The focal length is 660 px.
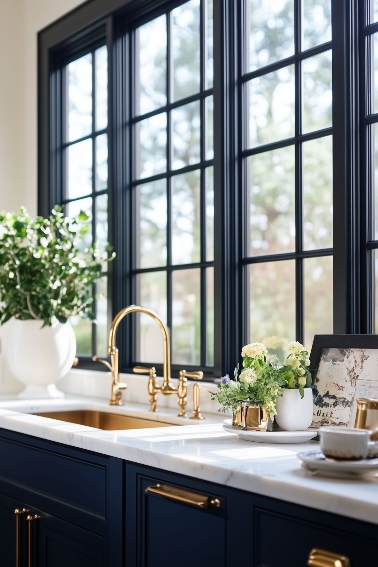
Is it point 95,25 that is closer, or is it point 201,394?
point 201,394

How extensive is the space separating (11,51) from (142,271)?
161 centimetres

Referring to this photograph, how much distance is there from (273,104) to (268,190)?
130 centimetres

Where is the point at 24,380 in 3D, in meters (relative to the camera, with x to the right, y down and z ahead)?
(-0.77, 0.45, 3.06)

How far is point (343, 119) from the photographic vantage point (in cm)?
203

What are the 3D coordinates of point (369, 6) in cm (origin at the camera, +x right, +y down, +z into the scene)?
(57, -88, 208)

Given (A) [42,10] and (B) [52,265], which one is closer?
(B) [52,265]

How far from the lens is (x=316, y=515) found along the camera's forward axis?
1.21 metres

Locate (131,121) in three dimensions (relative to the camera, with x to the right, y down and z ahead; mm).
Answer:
(-282, -790, 3213)

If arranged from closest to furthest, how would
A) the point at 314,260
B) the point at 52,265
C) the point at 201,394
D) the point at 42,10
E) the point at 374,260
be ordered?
1. the point at 374,260
2. the point at 201,394
3. the point at 52,265
4. the point at 42,10
5. the point at 314,260

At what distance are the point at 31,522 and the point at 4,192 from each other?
2.07 meters

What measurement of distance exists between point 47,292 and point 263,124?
6.32 meters

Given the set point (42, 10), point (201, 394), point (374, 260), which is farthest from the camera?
point (42, 10)

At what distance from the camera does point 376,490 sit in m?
1.20

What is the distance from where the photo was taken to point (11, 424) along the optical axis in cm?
230

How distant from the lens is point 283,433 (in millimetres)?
1703

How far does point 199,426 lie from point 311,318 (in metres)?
6.61

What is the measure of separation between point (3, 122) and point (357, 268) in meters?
2.43

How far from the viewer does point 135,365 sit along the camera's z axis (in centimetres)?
313

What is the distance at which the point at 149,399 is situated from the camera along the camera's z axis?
2.56 meters

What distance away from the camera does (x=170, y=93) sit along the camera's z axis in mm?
2973

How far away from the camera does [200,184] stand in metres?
2.83

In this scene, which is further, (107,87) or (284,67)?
(107,87)
